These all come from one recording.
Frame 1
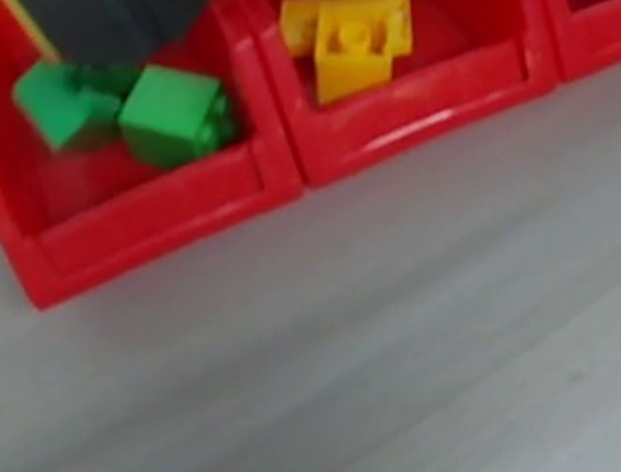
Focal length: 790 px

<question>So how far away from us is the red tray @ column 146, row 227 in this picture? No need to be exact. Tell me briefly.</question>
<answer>It's 30 centimetres away.</answer>
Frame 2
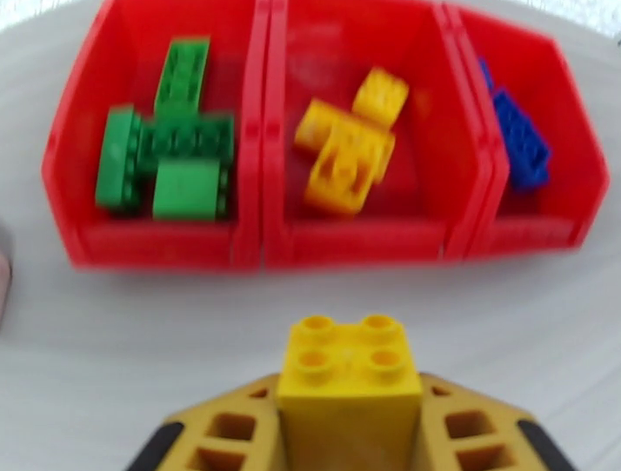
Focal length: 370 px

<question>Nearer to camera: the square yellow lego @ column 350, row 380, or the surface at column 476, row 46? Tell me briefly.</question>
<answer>Going with the square yellow lego @ column 350, row 380.</answer>
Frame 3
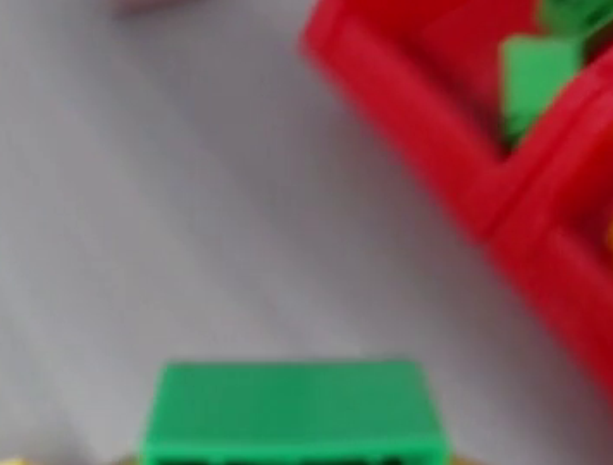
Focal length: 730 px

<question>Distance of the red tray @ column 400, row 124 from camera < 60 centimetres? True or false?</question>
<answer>true</answer>
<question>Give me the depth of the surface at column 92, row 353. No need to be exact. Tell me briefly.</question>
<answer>About 28 centimetres.</answer>
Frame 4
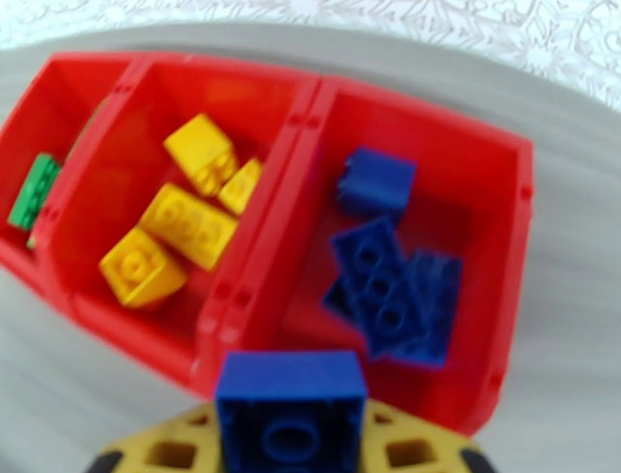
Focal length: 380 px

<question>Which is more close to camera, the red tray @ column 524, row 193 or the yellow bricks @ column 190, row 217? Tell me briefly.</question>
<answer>The red tray is closer to the camera.</answer>
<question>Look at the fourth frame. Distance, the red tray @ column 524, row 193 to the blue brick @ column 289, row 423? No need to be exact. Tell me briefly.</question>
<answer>I get 15 centimetres.</answer>
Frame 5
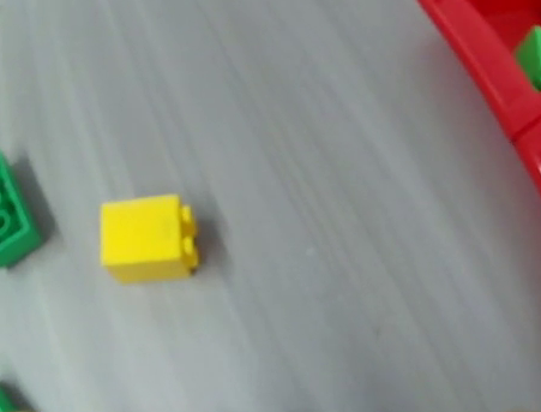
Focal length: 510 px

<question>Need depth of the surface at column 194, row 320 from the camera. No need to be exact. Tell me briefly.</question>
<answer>Roughly 24 centimetres from the viewpoint.</answer>
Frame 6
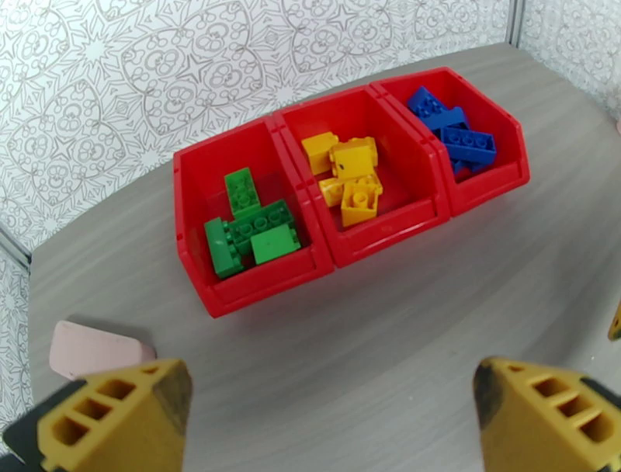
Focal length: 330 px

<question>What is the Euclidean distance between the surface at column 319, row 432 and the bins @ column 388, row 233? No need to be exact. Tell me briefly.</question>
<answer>Straight line: 18 centimetres.</answer>
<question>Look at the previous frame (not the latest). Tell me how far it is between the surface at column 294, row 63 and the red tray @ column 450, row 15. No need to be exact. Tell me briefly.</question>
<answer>About 11 centimetres apart.</answer>
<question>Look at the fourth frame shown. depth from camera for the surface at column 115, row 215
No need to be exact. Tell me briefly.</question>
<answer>It's 22 centimetres away.</answer>
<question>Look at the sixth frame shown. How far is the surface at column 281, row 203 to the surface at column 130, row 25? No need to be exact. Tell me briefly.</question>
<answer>approx 32 centimetres</answer>
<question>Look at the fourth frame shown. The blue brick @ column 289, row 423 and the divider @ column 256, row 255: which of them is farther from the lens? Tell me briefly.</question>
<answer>The divider is farther.</answer>
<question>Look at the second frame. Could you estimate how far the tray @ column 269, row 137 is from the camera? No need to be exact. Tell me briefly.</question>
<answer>16 centimetres.</answer>
